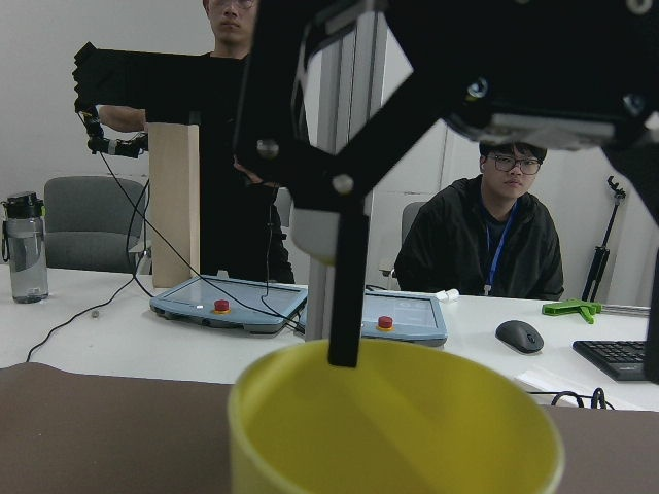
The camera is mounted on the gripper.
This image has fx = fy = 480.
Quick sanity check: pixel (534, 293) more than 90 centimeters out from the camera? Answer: yep
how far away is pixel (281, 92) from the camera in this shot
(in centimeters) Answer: 14.9 centimeters
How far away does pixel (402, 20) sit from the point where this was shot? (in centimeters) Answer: 13.7 centimeters
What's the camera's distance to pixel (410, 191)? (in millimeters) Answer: 2276 millimeters
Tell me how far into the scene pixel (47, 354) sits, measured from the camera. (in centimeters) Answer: 82.8 centimeters
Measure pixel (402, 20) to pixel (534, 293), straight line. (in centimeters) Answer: 166.3 centimeters
